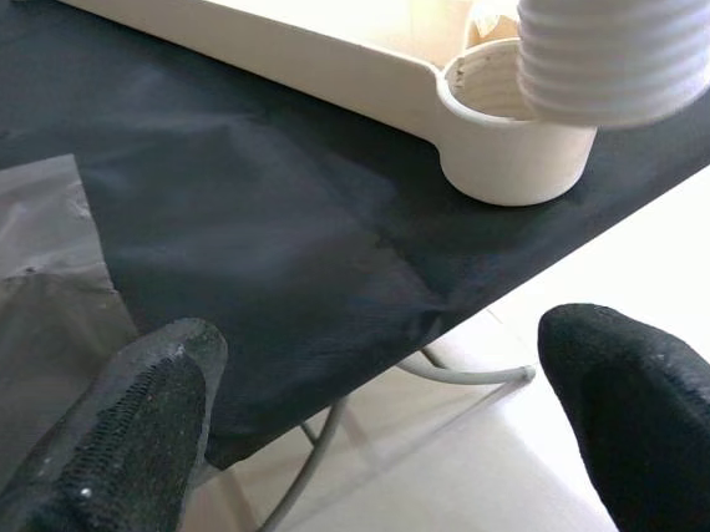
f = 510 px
Compute the depth of the spot at 477,358 in camera coordinates. Measure in centimetres. Answer in JSON.
Answer: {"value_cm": 90.3}
Could you figure out which of the round corner socket seen at 512,138 and the spot at 683,420 is farther away? Answer in JSON.
Answer: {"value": "round corner socket seen at 512,138"}
Tell me which of the spot at 498,507 and the spot at 137,344 is more distant from the lens. Answer in JSON.
Answer: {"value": "spot at 498,507"}
